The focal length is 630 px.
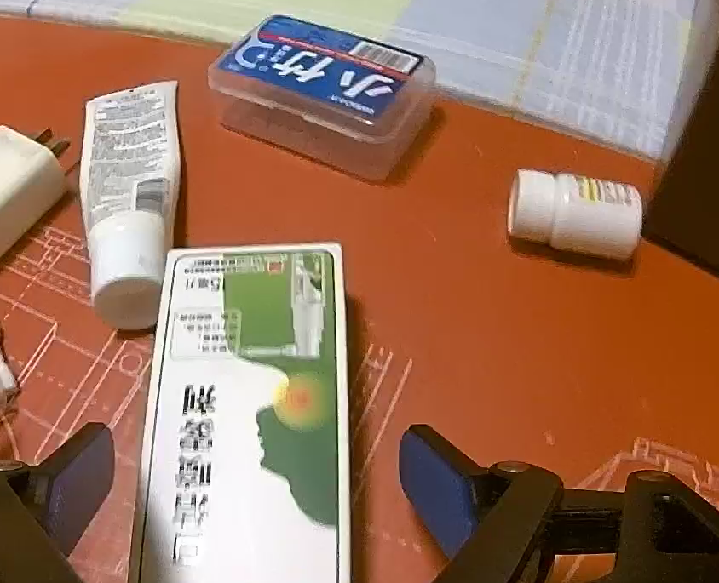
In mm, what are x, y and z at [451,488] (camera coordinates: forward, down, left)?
(112, 36, -17)

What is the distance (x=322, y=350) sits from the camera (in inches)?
6.89

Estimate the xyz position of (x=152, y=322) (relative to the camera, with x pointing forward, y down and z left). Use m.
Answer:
(0.205, 0.011, 0.069)

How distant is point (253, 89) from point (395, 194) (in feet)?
0.231

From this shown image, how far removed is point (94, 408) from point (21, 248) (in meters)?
0.082

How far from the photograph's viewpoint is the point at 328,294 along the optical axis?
0.185 m

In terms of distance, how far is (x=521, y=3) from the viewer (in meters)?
0.317

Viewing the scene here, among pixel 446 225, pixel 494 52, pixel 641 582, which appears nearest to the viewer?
pixel 641 582

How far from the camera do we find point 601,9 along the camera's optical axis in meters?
0.317

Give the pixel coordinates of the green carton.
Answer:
(251, 427)

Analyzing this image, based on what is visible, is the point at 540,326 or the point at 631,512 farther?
the point at 540,326

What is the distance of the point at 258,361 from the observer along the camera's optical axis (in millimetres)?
173

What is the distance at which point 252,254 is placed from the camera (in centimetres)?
19.3

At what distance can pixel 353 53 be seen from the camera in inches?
9.84

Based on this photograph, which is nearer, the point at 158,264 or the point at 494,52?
the point at 158,264

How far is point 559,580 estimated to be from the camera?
0.151 meters

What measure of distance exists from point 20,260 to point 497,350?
0.183 m

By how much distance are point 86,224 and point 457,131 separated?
6.17 inches
